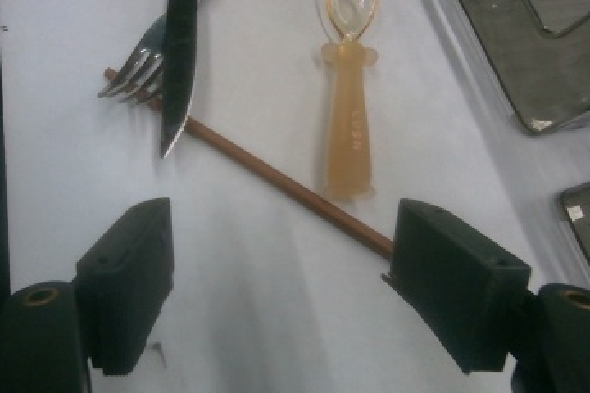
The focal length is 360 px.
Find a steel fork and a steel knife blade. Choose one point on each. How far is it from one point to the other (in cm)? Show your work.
Steel fork: pixel (136, 81), depth ≈ 15.5 cm
Steel knife blade: pixel (172, 113), depth ≈ 14.1 cm
Difference in the image plane ≈ 2.6 cm
Depth difference = 15.5 - 14.1 = 1.4 cm
Distance = √(difference in the image plane² + depth difference²) = √(2.6² + 1.4²) = 3.0 cm
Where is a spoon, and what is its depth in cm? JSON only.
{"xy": [351, 102], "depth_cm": 15.7}
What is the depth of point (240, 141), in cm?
15.7
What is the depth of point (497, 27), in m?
0.188
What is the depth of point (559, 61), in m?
0.162
